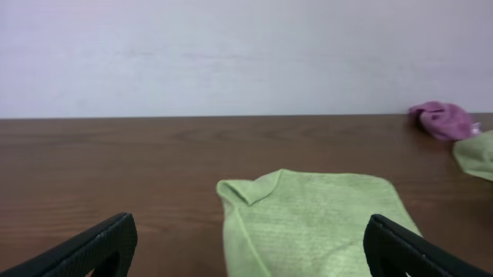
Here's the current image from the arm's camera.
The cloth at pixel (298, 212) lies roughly 29.6 cm from the fingertips.
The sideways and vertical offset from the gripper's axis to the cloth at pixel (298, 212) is 7.5 cm right and 19.0 cm down.
